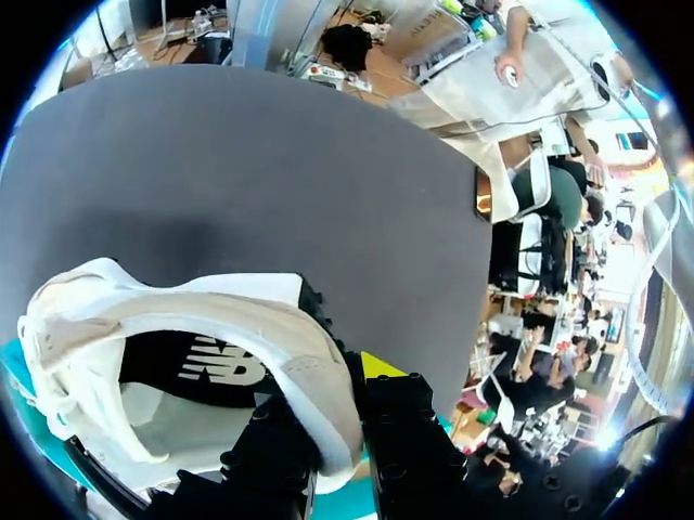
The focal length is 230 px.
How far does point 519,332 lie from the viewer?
159.0cm

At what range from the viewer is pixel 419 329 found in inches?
18.61

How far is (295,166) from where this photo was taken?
1.135 ft

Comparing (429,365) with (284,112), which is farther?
(429,365)

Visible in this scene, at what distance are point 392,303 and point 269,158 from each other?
13.57 inches

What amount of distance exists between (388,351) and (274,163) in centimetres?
41.2

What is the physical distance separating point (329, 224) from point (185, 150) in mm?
278

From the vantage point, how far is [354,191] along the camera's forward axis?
0.392m

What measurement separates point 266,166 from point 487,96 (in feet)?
2.479

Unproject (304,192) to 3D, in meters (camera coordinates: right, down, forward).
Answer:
(-0.066, -0.119, 0.355)

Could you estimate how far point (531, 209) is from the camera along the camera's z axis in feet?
3.459

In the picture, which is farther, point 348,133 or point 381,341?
point 381,341

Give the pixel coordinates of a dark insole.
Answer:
[201, 363]

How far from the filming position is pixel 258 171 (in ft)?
1.056

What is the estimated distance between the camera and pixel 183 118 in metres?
0.254

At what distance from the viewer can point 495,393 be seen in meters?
1.180

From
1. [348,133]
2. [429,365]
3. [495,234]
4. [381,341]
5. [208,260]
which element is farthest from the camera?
[495,234]

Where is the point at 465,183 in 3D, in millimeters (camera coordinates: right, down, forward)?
(324, -219, 527)
